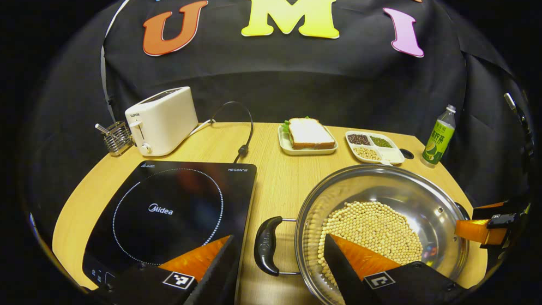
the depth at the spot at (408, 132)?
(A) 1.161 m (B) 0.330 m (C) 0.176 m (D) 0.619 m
(D) 0.619 m
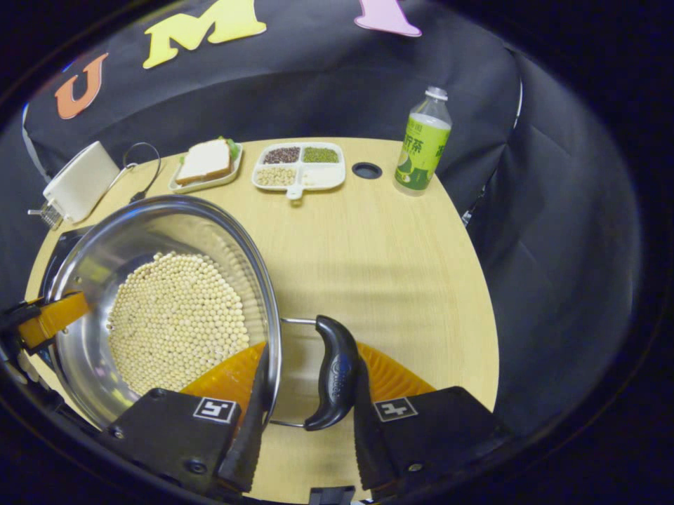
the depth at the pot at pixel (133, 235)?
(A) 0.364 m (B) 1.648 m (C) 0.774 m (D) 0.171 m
(D) 0.171 m
